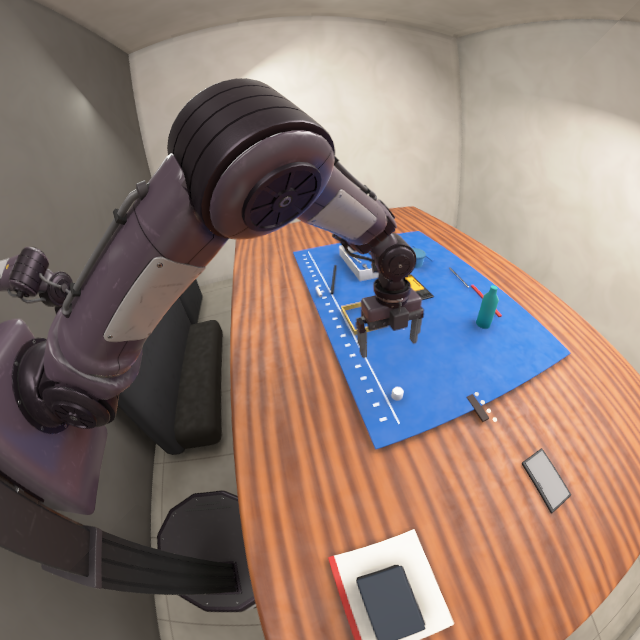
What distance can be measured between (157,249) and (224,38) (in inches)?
109.14

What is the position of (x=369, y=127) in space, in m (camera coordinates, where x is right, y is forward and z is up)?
(0.483, 2.174, 1.878)

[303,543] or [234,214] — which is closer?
[234,214]

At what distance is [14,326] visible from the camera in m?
0.182

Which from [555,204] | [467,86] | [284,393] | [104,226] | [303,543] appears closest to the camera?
[303,543]

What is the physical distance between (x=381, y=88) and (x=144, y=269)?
115.34 inches

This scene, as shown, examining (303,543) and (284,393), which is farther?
(284,393)

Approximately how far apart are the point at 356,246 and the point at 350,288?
0.609m

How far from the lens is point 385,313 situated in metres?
0.489

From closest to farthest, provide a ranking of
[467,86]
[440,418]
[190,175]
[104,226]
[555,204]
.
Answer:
[190,175]
[440,418]
[104,226]
[555,204]
[467,86]

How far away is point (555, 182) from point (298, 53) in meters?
2.489

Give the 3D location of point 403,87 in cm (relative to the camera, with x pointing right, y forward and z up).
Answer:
(83.6, 194.3, 232.9)

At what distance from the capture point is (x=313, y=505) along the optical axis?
44.7cm

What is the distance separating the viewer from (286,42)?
1.499 m

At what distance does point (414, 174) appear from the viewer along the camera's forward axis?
2566mm

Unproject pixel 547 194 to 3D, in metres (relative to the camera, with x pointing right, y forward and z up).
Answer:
(1.979, 1.610, 1.092)

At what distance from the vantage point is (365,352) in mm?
559

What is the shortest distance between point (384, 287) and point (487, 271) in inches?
34.48

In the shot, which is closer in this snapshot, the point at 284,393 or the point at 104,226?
the point at 284,393

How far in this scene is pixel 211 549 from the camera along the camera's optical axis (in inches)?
27.11

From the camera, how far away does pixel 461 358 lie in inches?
26.78

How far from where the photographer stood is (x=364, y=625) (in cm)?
23.9

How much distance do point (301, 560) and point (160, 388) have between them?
1.155m
